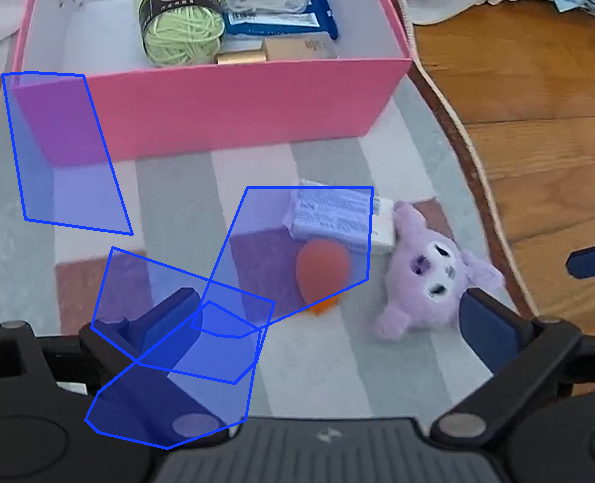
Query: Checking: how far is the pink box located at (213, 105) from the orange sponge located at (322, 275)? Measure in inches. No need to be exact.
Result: Roughly 6 in in a straight line.
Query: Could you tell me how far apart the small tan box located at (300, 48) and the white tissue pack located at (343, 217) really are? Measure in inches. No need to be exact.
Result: About 6 in, straight-line.
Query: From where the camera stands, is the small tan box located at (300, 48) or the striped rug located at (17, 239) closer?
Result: The striped rug is nearer.
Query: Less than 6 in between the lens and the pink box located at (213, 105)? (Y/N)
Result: N
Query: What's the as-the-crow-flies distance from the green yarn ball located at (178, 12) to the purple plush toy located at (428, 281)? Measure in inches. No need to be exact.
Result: Roughly 11 in in a straight line.
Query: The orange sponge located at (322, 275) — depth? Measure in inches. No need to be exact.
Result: 12 in from the camera.
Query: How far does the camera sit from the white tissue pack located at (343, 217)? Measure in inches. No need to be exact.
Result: Maybe 13 in.
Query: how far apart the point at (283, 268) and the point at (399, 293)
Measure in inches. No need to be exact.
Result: I get 3 in.
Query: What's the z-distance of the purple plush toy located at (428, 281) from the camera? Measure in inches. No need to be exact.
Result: It's 12 in away.
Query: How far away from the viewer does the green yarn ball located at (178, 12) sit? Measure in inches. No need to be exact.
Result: Around 13 in.
